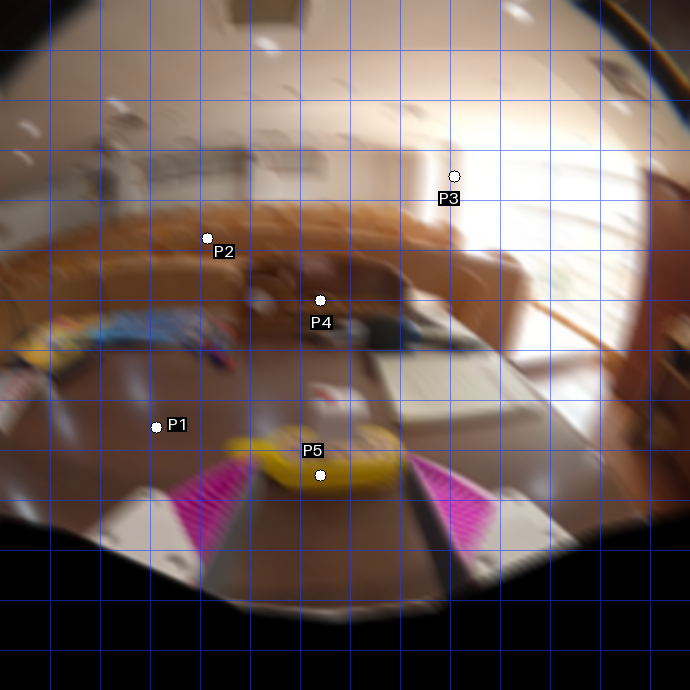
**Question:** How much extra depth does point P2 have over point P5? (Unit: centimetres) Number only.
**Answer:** 277.5

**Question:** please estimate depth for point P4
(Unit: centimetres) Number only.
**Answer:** 71.5

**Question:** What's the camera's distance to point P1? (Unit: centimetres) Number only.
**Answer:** 33.3

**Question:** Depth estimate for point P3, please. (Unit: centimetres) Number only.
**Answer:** 479.2

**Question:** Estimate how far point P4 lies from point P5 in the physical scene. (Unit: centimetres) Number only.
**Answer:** 49.8

